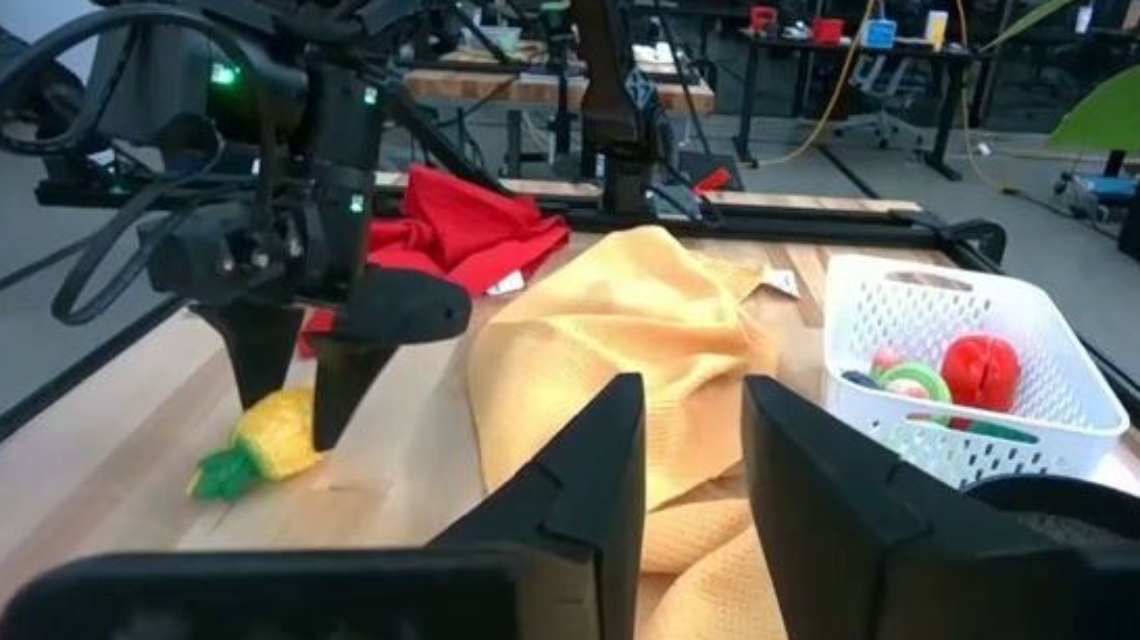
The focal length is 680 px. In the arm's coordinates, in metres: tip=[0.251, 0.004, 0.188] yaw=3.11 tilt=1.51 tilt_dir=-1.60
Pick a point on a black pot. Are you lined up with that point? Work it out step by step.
Black pot: at (1086, 501)
Going straight down, the gripper lands: below the image
Offset right in the image ≈ 0.170 m
Offset up in the image ≈ 0.115 m
Image right, in the arm's axes = (cos(yaw), sin(yaw)) = (cos(3.11), sin(3.11)) = (-1.000, 0.032)
Image up, in the arm's axes = (-sin(yaw), cos(yaw)) = (-0.032, -1.000)
Move = offset right × image right + offset up × image up = 0.170 × (-1.000, 0.032) + 0.115 × (-0.032, -1.000) = (-0.174, -0.110) m
Goal = tip + move = (0.251, 0.004) + (-0.174, -0.110) = (0.077, -0.106) m
Length of the move = √((-0.174)² + (-0.110)²) = 0.206 m
Lined up (within 0.02 m)? 0.206 ≥ 0.02, so no
